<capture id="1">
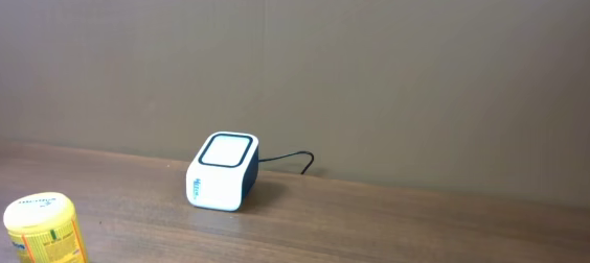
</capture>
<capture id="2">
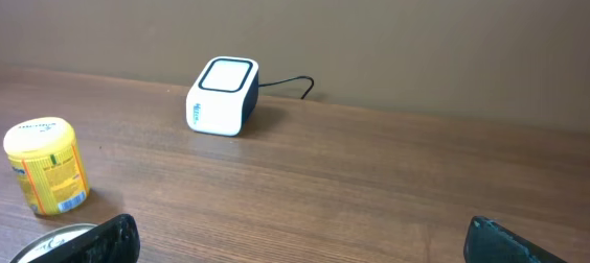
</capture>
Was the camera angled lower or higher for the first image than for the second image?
Higher
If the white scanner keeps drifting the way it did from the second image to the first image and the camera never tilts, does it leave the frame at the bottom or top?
Bottom
